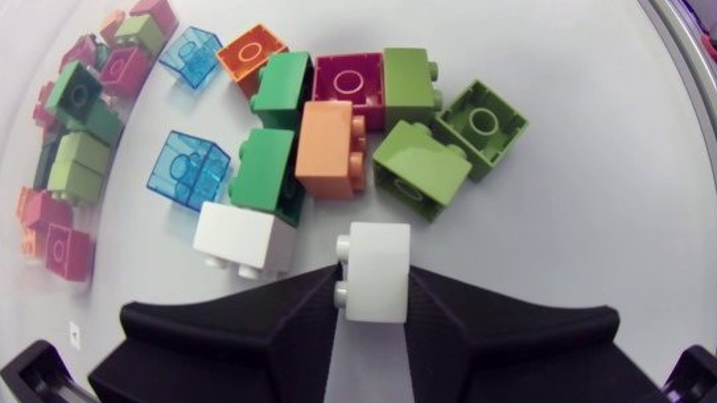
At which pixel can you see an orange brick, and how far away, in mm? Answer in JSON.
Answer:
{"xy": [329, 148], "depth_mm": 107}

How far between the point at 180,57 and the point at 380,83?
0.125 m

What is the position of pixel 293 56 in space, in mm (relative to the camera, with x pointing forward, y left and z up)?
(120, 29, 65)

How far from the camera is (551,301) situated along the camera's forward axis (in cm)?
11.3

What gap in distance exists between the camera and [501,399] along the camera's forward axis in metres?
0.031

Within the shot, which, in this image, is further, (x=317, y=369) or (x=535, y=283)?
(x=535, y=283)

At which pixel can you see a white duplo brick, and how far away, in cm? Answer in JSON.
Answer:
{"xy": [380, 256], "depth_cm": 9.2}

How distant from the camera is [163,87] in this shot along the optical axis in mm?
165

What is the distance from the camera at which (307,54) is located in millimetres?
120

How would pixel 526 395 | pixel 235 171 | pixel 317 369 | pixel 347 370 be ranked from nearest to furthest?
pixel 526 395
pixel 317 369
pixel 347 370
pixel 235 171

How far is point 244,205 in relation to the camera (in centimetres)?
10.4

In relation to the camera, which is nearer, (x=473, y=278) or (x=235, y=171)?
(x=473, y=278)

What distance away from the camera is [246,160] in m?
0.108

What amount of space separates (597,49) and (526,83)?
0.309ft

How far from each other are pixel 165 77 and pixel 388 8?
0.529 ft

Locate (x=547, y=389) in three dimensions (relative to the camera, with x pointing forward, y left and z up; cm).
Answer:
(3.1, -2.7, -2.7)

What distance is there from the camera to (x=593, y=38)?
5.98 inches

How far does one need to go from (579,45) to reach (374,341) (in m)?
0.231

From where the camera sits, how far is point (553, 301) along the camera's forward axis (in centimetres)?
11.3
